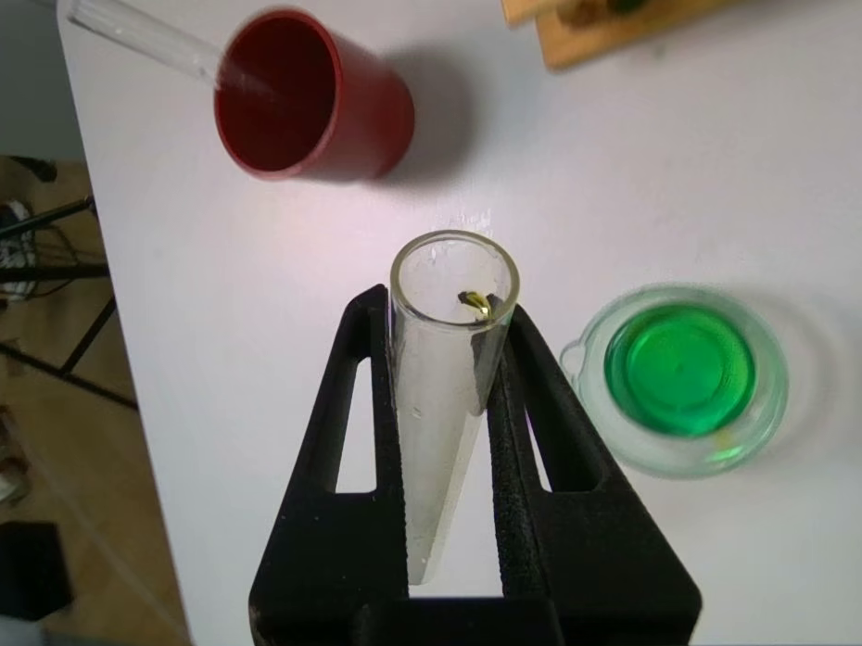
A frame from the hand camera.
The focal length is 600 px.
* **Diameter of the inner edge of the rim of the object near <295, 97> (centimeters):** 7.6
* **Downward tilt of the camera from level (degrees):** 64
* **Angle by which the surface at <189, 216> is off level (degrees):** 0
